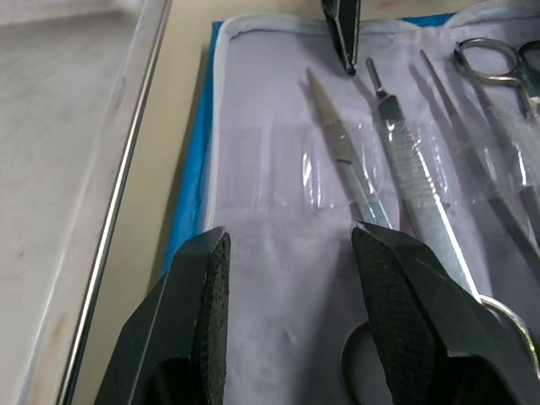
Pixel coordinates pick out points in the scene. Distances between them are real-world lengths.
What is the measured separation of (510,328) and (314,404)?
48 millimetres

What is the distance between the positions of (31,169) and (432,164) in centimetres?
14.4

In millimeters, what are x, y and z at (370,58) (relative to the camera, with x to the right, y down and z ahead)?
(38, -55, 149)

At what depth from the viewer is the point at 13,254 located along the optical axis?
12.7 centimetres

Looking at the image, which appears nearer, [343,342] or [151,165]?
[343,342]

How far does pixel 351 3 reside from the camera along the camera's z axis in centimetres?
13.9

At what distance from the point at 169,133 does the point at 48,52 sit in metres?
0.10

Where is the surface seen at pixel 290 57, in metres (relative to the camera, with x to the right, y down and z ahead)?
(0.008, -0.056, 0.152)

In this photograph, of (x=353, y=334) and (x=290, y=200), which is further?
(x=290, y=200)

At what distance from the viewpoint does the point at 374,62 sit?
0.15 metres

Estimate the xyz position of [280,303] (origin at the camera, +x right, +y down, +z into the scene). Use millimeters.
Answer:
(3, 25, 98)

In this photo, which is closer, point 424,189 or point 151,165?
point 424,189

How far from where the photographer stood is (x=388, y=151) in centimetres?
11.9

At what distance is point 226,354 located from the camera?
8.7cm

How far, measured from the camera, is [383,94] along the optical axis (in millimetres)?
136

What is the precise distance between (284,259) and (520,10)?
5.39 inches

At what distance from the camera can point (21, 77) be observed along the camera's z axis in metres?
0.18

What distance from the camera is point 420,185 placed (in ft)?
0.37

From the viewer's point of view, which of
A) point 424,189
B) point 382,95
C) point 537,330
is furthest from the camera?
point 382,95

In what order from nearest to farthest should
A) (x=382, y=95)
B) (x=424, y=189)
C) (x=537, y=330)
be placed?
(x=537, y=330) < (x=424, y=189) < (x=382, y=95)

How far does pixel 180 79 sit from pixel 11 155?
0.07 m

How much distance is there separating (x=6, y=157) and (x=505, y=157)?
17.9cm

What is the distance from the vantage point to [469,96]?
13.2 centimetres
